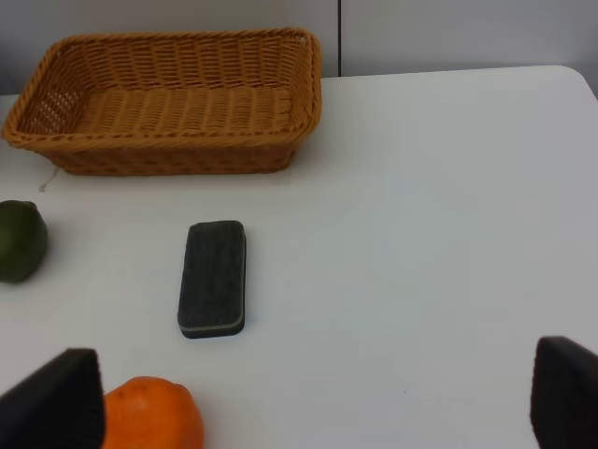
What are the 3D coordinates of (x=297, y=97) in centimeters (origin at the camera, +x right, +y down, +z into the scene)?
(-0.4, -13.4, 59.7)

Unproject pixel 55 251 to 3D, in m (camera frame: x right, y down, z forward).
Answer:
(-0.214, 0.022, 0.500)

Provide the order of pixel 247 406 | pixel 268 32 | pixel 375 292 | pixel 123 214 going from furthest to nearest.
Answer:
1. pixel 268 32
2. pixel 123 214
3. pixel 375 292
4. pixel 247 406

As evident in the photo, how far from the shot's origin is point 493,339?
0.42 m

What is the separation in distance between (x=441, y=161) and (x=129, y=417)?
1.213 feet

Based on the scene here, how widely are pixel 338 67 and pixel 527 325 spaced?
0.39 meters

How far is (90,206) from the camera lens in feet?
1.76

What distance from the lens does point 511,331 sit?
428 millimetres

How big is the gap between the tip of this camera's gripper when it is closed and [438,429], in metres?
0.29

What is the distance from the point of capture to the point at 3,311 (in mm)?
459

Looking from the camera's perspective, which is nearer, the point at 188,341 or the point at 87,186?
the point at 188,341

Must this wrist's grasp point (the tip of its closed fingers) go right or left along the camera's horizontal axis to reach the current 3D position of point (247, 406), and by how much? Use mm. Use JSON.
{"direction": "left", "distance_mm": 40}

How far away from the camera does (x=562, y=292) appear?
45.1 cm

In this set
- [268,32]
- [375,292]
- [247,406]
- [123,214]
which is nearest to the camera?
[247,406]

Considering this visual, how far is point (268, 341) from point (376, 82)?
35.6 centimetres

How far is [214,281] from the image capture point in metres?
0.45

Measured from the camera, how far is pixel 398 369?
411 mm

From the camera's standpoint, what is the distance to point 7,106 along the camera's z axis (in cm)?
64.8

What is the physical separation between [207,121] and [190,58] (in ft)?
0.26

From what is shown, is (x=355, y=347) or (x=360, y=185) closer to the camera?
(x=355, y=347)

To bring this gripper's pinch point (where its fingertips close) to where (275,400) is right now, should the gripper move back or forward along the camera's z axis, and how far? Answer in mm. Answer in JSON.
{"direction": "forward", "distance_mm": 279}

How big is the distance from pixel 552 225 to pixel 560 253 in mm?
32

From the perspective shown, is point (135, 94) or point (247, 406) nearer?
point (247, 406)

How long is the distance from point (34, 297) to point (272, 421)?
22.4 centimetres

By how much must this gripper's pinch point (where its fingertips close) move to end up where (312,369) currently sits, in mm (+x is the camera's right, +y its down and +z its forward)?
(5, 74, 293)

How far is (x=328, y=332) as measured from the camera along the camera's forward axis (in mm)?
433

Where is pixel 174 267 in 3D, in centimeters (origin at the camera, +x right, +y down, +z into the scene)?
(-10.8, 3.6, 48.2)
